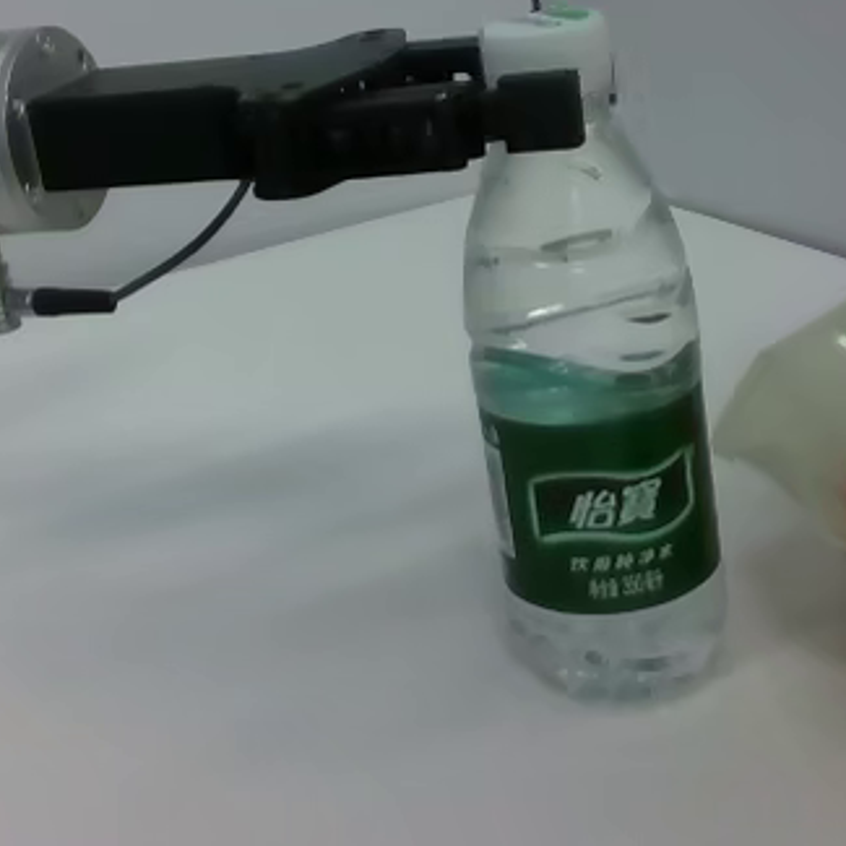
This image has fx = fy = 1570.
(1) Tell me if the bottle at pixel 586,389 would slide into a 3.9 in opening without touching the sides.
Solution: Yes
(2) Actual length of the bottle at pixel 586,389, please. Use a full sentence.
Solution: Based on the photo, the length of the bottle at pixel 586,389 is estimated at 7.0 in.
